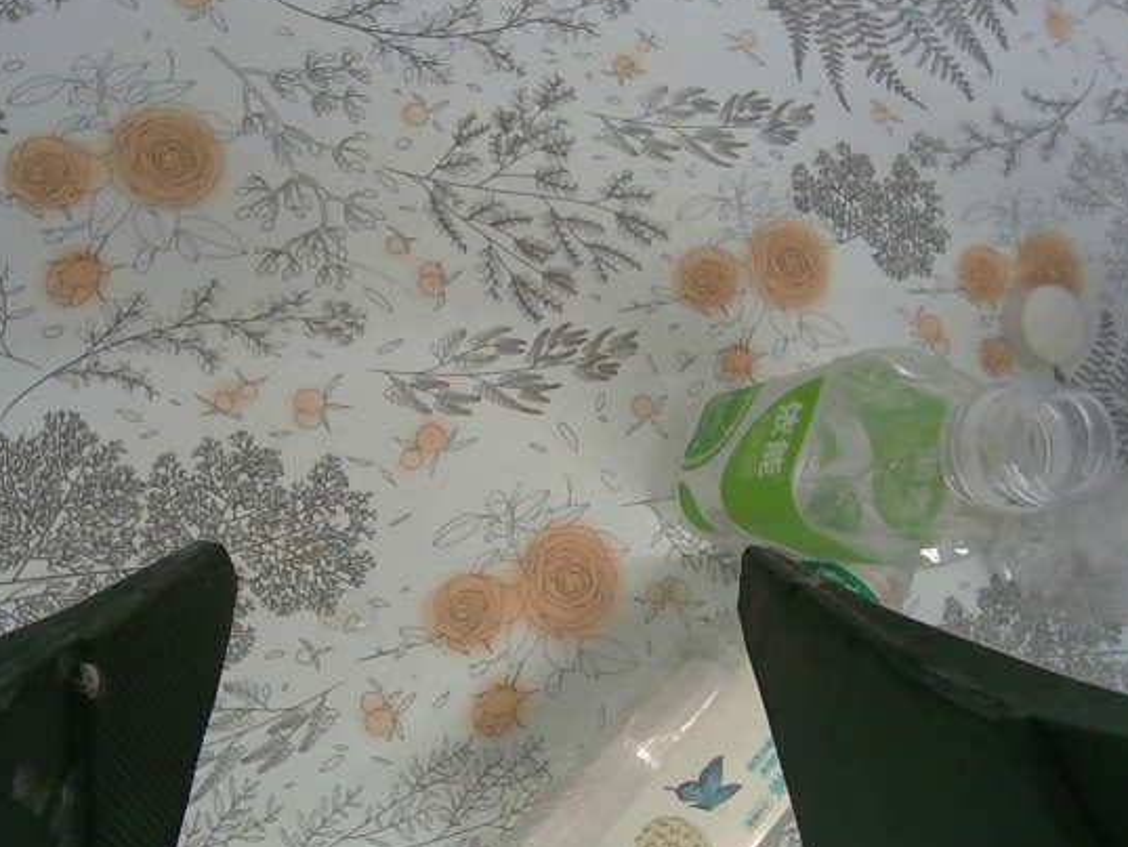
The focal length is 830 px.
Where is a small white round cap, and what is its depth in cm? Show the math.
Position in the image: (1045, 324)
Opposite edges: (1004, 332), (1087, 320)
Span in the image = √((1087 - 1004)² + (332 - 320)²) = 84 px
Physical span ≈ 4.2 cm
Depth = focal length · physical span / span in the image = 830 · 4.2 / 84 = 41.5 cm
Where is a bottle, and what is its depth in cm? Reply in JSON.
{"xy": [876, 457], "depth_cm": 22.4}
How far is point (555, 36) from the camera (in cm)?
34.6
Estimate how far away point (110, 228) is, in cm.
29.6
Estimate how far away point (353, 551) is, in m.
0.307
